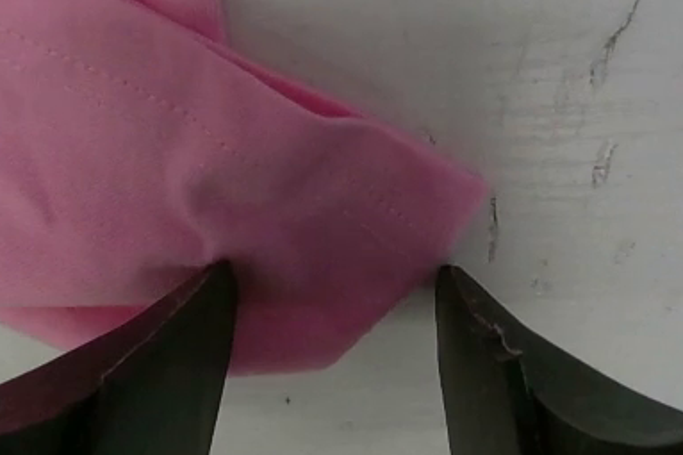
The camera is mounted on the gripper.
sideways offset the pink cloth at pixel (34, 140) vs gripper
(in metres) A rough figure will do. Something like 0.06 m to the left.
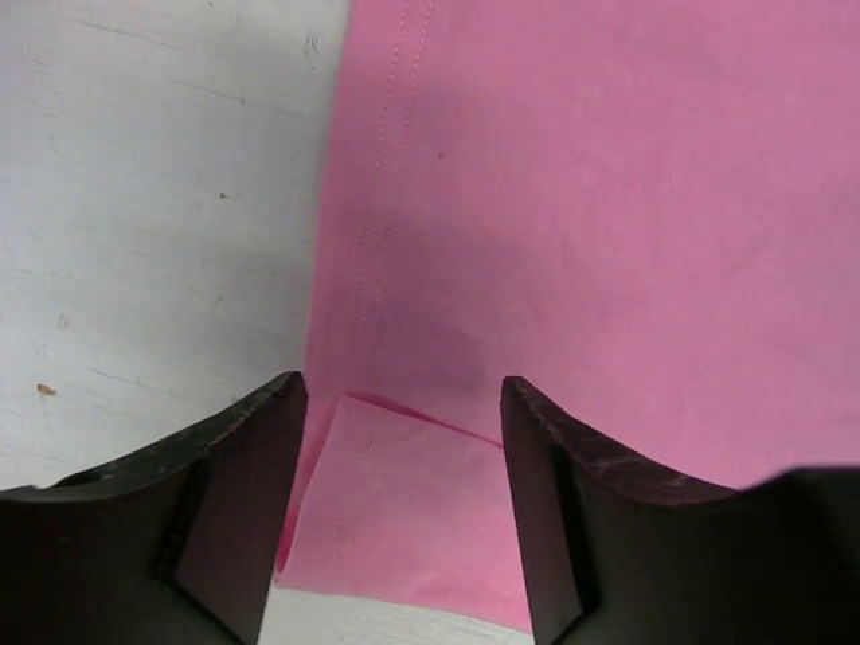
sideways offset the pink cloth at pixel (593, 198) vs gripper
(in metres) A rough figure will do. Something like 0.06 m to the right.
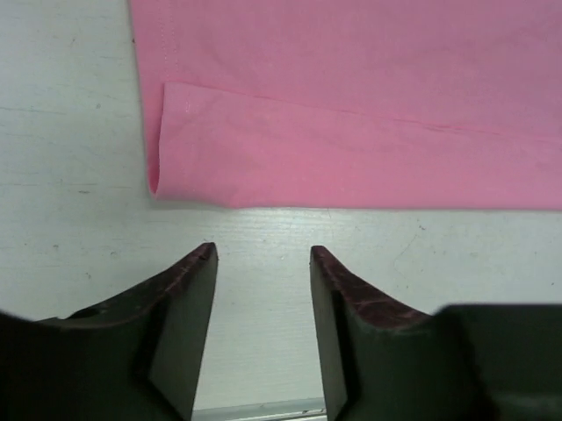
sideways offset the pink cloth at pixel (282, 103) vs gripper
(in metres) A rough figure will do. Something like 0.01 m to the right.
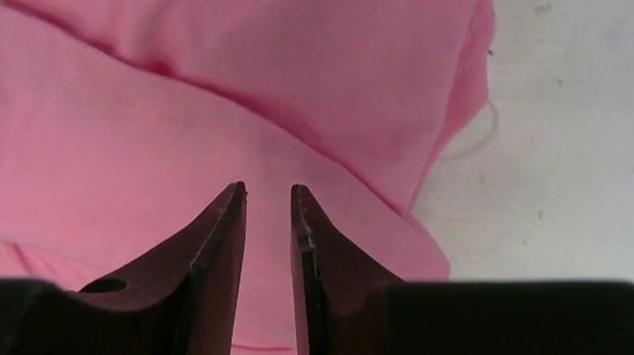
sideways offset the pink cloth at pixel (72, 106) vs gripper
(in metres) A rough figure will do. Something like 0.07 m to the left.
